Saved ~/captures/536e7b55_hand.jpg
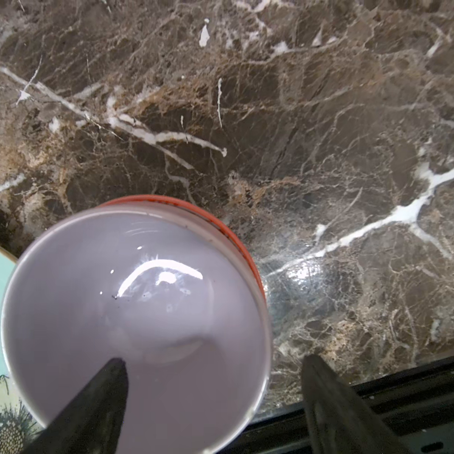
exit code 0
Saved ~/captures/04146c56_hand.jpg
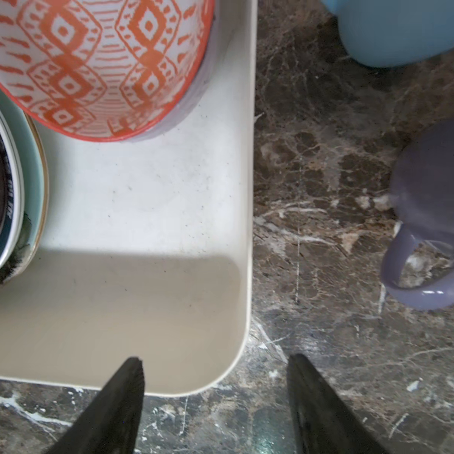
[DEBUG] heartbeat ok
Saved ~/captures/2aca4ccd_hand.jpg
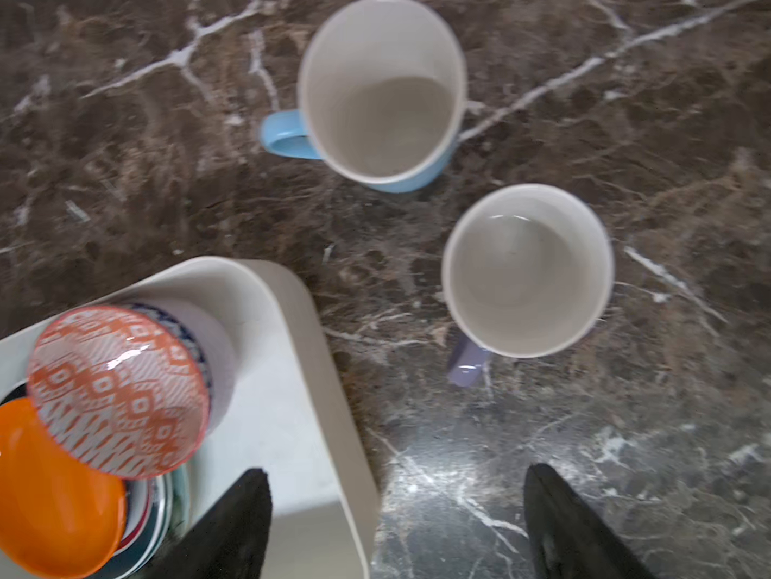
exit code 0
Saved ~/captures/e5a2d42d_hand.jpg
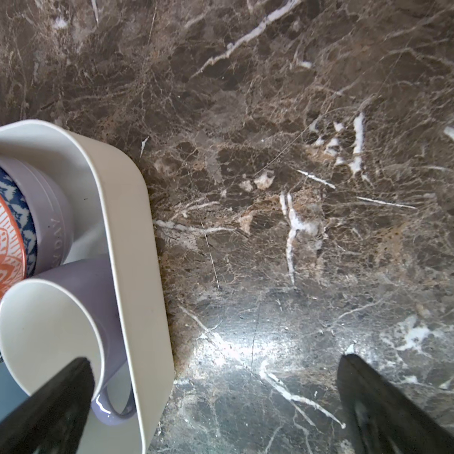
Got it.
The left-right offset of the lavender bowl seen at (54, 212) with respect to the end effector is 12.8cm left.
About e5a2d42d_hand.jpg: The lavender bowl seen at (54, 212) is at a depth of 20.5cm.
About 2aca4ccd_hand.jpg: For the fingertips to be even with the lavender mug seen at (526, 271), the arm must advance 18.7cm.
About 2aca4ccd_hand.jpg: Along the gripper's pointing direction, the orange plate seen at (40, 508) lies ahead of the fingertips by 14.1cm.
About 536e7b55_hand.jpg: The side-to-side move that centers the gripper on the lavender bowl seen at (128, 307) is 5.0cm left.
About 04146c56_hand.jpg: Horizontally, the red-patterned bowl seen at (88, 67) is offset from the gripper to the left.
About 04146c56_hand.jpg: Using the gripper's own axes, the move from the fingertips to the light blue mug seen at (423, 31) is 8.9cm right, 10.8cm up and 6.8cm forward.
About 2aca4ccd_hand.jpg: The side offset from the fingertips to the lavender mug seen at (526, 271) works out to 10.0cm right.
